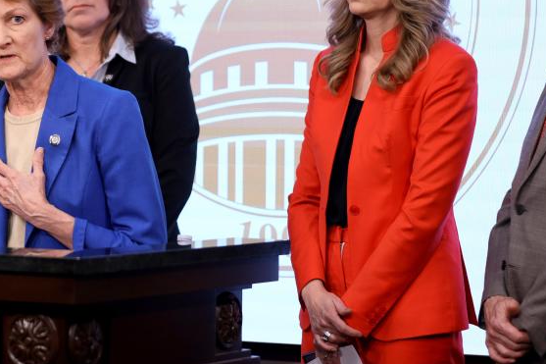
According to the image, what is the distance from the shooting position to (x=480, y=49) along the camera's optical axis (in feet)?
11.7

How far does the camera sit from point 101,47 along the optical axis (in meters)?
3.23

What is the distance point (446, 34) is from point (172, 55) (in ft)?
2.93

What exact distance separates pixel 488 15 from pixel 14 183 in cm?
176

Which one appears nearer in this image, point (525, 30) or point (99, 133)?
point (99, 133)

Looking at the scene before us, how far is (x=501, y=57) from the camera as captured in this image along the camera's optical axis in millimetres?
3546

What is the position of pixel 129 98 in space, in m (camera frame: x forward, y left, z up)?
(2.50, 0.31, 0.18)

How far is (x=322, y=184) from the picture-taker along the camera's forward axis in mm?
2661

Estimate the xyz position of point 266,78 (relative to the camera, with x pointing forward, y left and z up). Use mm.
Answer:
(3869, 23, 349)

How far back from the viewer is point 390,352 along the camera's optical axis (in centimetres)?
253

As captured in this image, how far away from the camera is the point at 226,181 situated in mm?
3936

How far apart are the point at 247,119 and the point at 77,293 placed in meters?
2.05

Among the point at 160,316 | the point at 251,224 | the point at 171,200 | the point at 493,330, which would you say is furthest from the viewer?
the point at 251,224

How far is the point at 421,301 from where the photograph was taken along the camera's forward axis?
252 cm

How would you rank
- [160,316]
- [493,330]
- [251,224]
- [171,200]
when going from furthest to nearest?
[251,224] → [171,200] → [493,330] → [160,316]

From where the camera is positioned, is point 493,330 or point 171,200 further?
point 171,200

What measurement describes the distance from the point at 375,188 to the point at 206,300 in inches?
21.4

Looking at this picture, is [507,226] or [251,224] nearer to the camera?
[507,226]

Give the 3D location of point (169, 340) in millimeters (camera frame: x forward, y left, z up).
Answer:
(2116, 190, -291)

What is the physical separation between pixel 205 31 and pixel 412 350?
175 cm

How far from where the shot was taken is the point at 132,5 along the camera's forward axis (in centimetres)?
326

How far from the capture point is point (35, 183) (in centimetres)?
239

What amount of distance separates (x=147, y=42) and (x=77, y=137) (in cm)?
87
